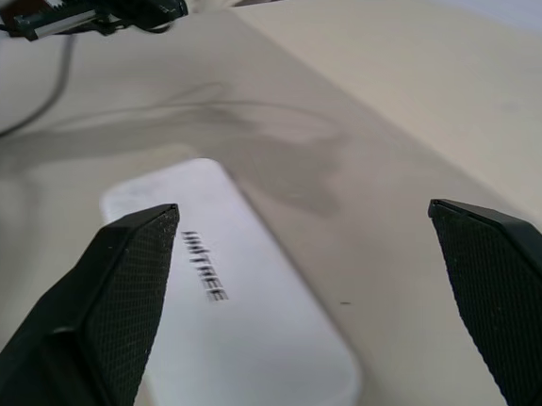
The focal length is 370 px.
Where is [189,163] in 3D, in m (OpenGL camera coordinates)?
(-0.072, 0.035, -0.332)

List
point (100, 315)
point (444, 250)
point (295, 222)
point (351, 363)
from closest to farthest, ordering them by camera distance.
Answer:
1. point (100, 315)
2. point (444, 250)
3. point (351, 363)
4. point (295, 222)

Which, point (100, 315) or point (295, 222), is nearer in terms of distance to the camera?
point (100, 315)

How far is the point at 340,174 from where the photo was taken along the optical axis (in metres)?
0.31

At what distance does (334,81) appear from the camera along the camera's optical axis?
462mm

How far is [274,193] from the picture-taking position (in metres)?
0.30

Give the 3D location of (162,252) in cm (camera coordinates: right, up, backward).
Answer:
(-2.6, -1.2, -9.1)

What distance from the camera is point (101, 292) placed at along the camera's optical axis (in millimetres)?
61

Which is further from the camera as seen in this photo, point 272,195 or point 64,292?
point 272,195

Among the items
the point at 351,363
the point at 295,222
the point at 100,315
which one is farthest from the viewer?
the point at 295,222

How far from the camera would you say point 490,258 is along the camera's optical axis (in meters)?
0.07

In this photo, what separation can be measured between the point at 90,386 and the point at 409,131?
0.36 meters

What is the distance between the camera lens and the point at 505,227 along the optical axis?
0.07 metres

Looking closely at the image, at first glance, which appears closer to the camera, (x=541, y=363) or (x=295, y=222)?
(x=541, y=363)

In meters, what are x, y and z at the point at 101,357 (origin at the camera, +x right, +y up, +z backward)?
(-0.027, -0.025, -0.061)

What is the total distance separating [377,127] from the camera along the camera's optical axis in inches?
14.69

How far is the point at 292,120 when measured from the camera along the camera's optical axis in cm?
39.0

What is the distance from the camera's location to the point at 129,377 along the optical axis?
0.07m

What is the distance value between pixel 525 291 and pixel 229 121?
35.6 cm

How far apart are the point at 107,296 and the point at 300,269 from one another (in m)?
0.18

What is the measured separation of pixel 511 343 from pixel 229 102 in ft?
1.31

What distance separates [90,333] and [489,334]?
0.07 m
